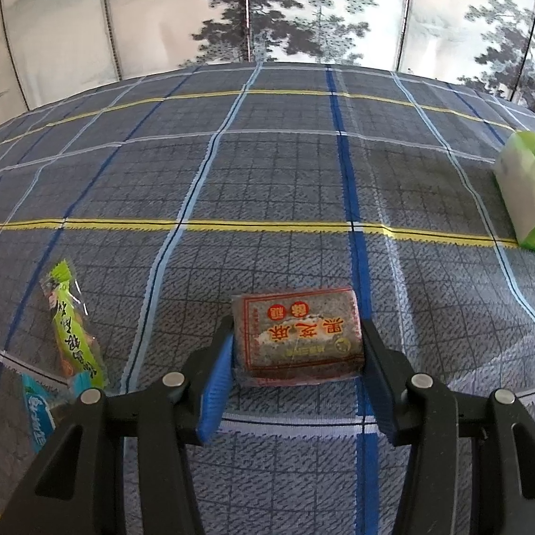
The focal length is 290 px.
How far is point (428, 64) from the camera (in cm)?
78.2
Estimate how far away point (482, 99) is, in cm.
36.9
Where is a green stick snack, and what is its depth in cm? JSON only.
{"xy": [71, 323], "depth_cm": 10.7}
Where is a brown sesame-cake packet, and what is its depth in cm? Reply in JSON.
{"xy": [298, 327], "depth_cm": 10.4}
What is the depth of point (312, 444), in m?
0.095
